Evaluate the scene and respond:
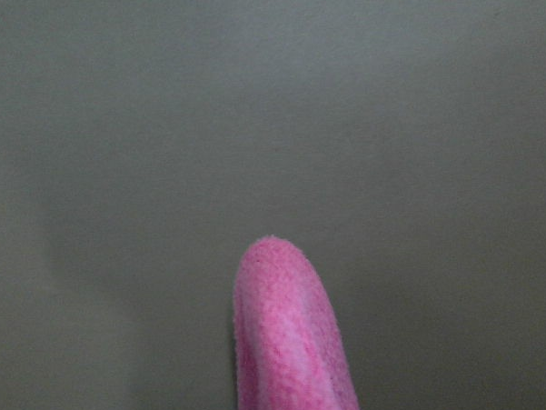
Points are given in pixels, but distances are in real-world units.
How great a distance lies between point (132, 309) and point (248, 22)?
0.15m

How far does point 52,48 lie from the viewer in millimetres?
205

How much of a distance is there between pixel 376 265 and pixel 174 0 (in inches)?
6.44

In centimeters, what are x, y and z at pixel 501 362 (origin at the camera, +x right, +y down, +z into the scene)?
(11.5, 7.9, 21.3)

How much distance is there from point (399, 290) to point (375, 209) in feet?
0.14

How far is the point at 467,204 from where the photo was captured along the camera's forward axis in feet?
0.69

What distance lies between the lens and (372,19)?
20.5 centimetres

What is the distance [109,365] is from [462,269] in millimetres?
184

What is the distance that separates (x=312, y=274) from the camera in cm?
14.7

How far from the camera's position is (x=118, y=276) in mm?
210

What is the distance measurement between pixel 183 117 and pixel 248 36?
0.05 m

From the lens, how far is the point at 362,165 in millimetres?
208

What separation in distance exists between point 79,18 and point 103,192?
8.6cm

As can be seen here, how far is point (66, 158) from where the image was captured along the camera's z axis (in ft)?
0.68

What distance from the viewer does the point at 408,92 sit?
20.6cm

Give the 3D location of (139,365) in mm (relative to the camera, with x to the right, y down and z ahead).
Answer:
(-67, 81, 212)

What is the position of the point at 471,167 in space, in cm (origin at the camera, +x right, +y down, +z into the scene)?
(9.8, -1.8, 20.8)

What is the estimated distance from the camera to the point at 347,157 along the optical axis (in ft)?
0.68
